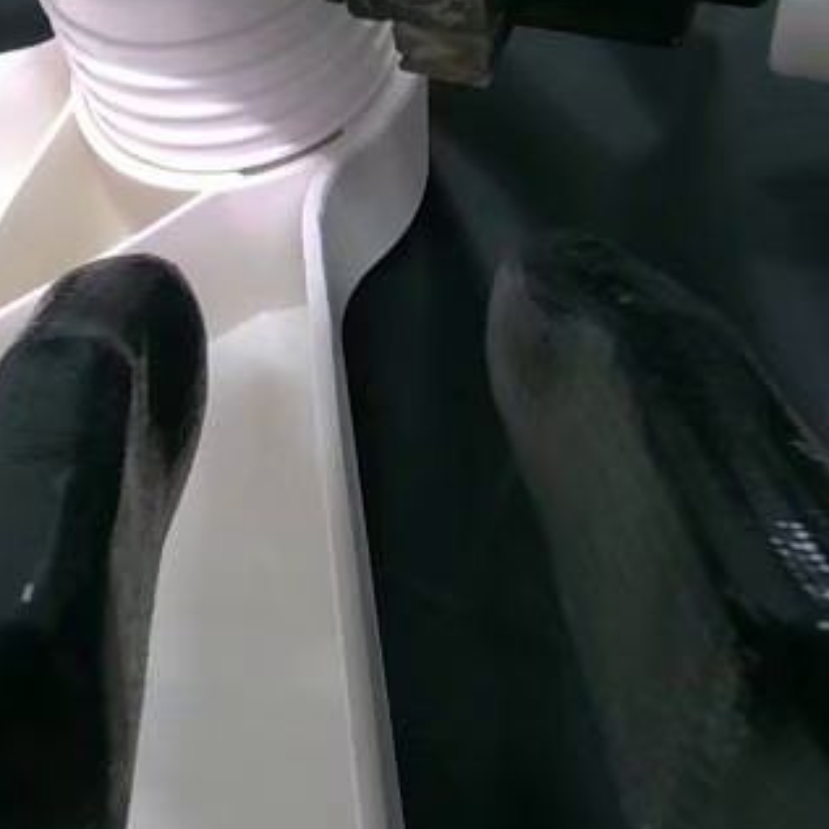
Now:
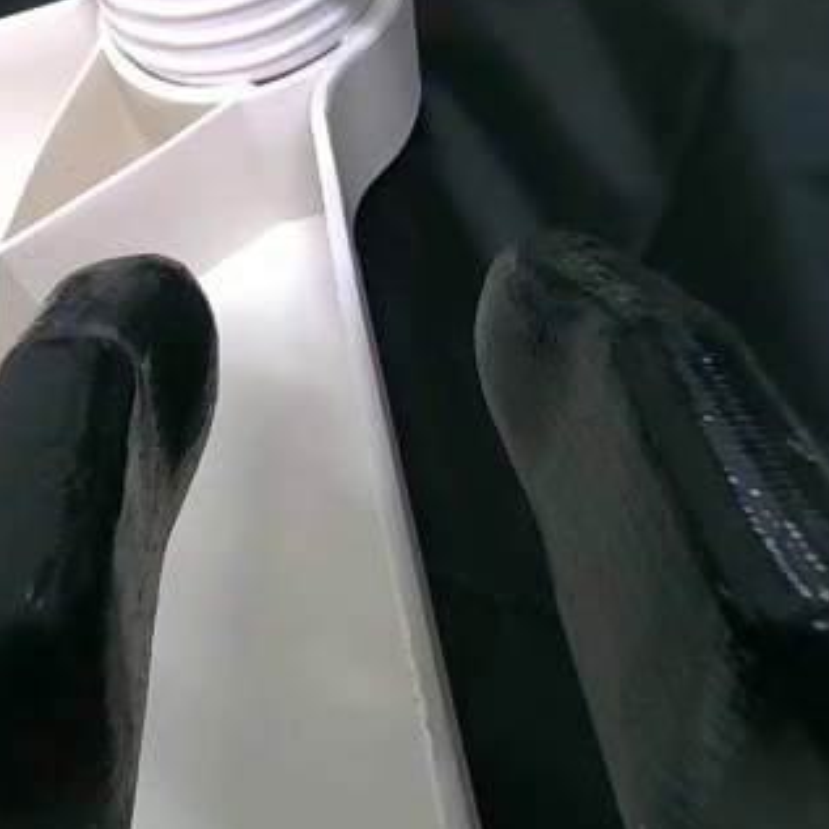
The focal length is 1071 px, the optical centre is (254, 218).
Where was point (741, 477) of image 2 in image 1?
on the gripper
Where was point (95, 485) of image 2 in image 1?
on the gripper
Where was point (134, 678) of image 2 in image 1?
on the gripper
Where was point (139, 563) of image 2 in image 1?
on the gripper
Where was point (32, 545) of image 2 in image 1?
on the gripper
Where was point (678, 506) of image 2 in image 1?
on the gripper
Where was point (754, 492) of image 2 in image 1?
on the gripper
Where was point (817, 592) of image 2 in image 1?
on the gripper
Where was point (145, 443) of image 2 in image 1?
on the gripper
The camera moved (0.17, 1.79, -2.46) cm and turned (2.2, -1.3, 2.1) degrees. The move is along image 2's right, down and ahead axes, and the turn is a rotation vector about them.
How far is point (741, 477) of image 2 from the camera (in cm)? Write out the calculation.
In image 1: it moves with the camera, so can't triangulate
Estimated depth ~ 6.2 cm
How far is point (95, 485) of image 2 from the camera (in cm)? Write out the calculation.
In image 1: it moves with the camera, so can't triangulate
Estimated depth ~ 6.5 cm
